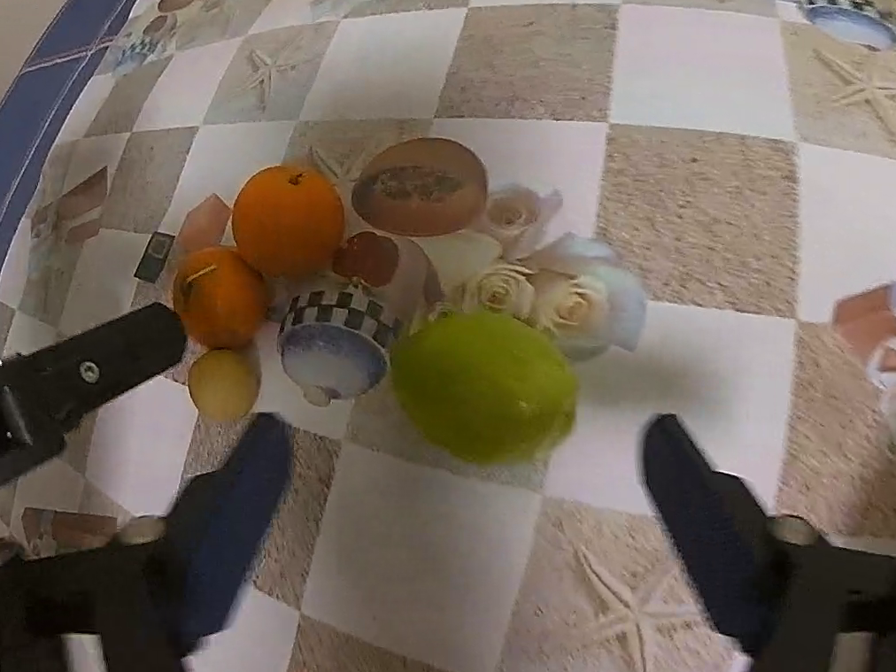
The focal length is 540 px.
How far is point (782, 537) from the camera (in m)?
0.065
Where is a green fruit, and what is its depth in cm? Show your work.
Location: (486, 386)
Edges: (396, 395), (575, 379)
Span in pixels = sqrt((575 - 396)^2 + (395 - 379)^2) = 180 px
True span: about 4.7 cm
Depth = focal length * true span / span in pixels = 540 * 4.7 / 180 = 14.1 cm
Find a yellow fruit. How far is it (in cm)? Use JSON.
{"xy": [220, 378], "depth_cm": 17.0}
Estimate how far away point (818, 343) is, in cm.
13.3
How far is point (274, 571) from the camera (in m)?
0.158
